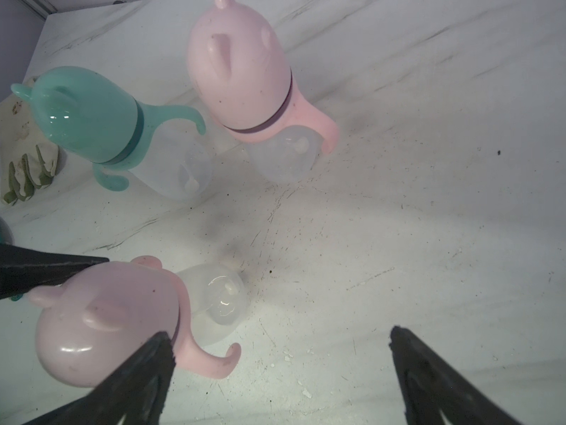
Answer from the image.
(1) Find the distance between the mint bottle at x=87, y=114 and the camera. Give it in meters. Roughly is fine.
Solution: 0.18 m
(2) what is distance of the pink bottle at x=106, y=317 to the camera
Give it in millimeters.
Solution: 127 mm
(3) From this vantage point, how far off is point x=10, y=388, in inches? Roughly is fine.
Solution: 14 in
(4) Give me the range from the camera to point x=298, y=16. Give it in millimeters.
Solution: 349 mm
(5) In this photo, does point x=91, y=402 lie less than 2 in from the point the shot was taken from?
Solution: nope
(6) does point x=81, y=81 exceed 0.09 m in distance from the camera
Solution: yep
